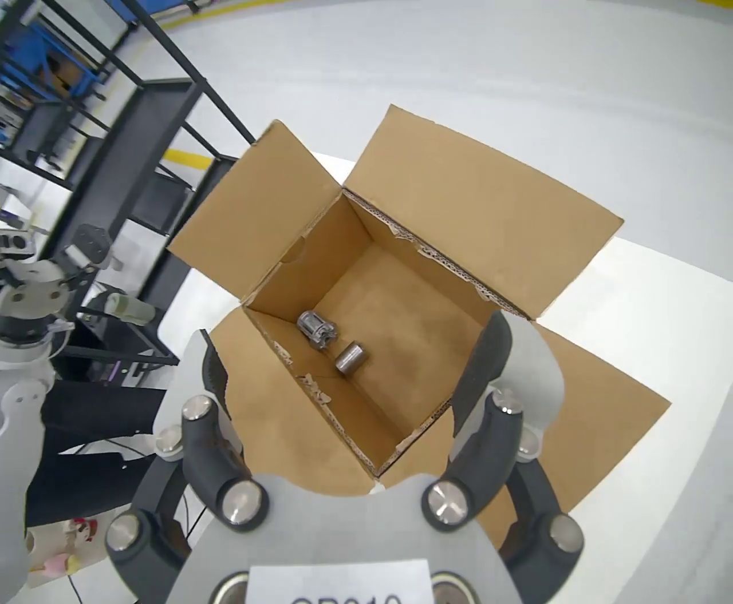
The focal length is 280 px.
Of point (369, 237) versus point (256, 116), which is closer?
point (369, 237)

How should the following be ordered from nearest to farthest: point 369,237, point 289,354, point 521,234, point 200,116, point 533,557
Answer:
1. point 533,557
2. point 521,234
3. point 289,354
4. point 369,237
5. point 200,116

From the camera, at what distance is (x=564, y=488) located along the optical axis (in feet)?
0.69

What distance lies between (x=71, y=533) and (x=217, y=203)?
3.458 ft

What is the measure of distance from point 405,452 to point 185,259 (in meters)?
0.38

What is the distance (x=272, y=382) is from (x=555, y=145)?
1389mm

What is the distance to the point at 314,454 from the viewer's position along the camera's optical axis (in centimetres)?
31.6

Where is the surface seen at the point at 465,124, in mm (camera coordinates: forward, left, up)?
(1245, -487, 830)

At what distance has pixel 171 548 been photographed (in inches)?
2.49

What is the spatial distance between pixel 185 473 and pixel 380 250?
0.49m

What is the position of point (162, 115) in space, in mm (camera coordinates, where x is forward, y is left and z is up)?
(709, 538, 512)

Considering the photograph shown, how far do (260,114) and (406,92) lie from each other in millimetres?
984

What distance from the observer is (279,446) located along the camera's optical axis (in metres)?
0.33

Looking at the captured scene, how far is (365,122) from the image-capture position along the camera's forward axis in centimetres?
144.6

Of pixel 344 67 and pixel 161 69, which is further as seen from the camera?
pixel 161 69

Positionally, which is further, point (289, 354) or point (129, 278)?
point (129, 278)

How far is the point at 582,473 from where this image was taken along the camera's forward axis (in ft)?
0.68

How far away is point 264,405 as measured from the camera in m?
0.35

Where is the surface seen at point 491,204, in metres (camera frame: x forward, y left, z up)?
(0.303, -0.145, 0.109)

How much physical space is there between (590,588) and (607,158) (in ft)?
4.38

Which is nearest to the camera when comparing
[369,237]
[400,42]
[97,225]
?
[369,237]

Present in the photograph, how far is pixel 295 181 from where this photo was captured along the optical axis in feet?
1.27

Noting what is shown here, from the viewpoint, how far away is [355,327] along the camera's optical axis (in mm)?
506
